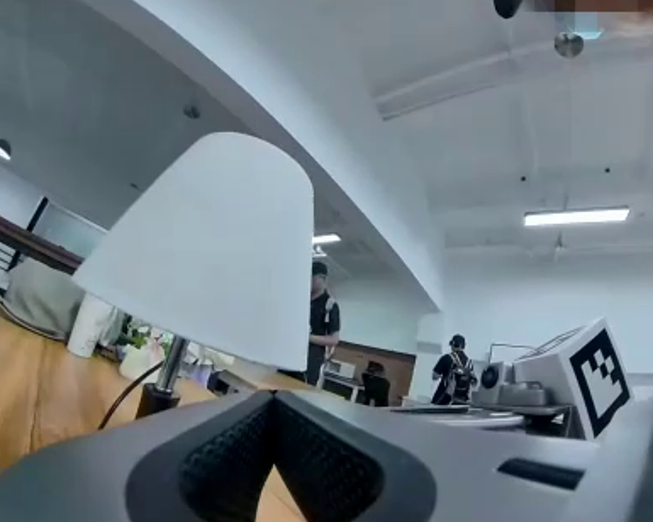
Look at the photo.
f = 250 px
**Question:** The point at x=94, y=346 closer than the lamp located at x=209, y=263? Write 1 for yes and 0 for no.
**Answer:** 0

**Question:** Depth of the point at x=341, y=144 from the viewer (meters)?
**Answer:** 1.889m

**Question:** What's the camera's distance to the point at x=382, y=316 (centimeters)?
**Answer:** 437.3cm

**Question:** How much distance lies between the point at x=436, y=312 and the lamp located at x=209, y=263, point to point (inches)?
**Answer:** 173.6in

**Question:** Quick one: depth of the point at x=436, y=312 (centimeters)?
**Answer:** 404.9cm

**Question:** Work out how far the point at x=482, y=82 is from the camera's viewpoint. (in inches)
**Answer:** 74.5in

